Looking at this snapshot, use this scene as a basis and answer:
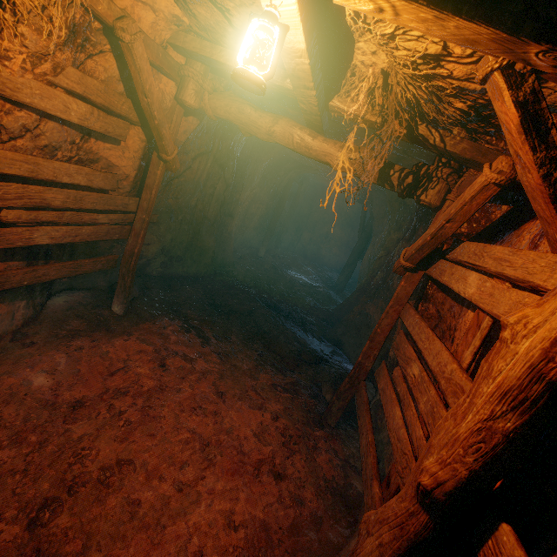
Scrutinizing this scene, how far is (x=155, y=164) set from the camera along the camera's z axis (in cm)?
436

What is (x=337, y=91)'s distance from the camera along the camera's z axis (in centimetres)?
318

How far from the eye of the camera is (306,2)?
1722mm

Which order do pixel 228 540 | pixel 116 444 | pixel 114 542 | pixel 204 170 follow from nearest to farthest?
pixel 114 542 < pixel 228 540 < pixel 116 444 < pixel 204 170

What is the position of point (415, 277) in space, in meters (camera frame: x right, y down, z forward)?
(1.85, -0.02, 3.76)

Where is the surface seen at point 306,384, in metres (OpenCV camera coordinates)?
(0.54, 2.03, 5.36)

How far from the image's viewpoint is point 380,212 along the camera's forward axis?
1075 cm

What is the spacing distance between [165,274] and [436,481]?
694cm

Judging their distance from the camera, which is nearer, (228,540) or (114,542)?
(114,542)

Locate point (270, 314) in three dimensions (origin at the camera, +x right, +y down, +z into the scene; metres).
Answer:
(-0.22, 0.95, 7.30)

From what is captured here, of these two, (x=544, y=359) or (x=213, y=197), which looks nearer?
(x=544, y=359)

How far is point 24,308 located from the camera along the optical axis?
3.99m

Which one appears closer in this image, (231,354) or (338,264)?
(231,354)

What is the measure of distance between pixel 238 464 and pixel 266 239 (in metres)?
10.8

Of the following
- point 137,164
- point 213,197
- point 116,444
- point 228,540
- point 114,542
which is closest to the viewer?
point 114,542

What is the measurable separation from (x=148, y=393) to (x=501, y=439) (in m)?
3.70

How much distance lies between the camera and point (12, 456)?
251 centimetres

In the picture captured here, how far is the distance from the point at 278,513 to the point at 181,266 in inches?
235

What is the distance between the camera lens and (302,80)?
2.60 metres

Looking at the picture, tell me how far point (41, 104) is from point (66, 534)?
3.86 m

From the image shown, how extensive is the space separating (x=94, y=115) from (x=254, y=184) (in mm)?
7219

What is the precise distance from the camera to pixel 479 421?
4.52ft

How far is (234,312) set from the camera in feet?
22.4
